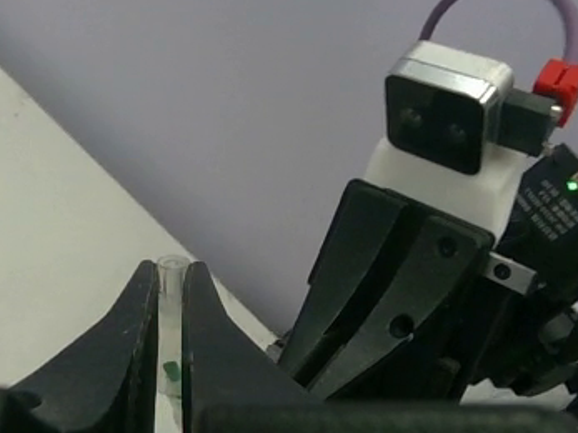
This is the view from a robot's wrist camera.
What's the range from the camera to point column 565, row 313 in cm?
35.4 centimetres

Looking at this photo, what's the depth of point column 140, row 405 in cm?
9.8 centimetres

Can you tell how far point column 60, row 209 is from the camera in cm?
70.0 centimetres

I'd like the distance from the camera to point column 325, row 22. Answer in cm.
71.0 centimetres

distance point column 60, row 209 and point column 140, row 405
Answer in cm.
64.6 centimetres

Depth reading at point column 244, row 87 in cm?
76.1 centimetres

